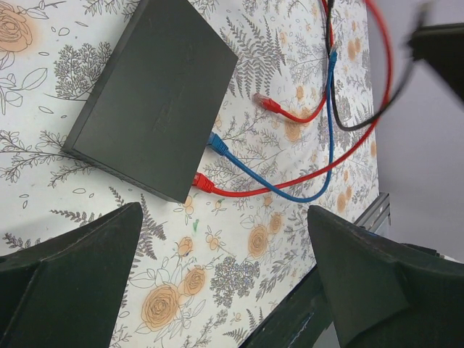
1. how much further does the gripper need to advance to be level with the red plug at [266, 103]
approx. 21 centimeters
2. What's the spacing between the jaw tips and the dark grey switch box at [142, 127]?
approx. 10 centimeters
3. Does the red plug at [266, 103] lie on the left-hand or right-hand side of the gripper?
right
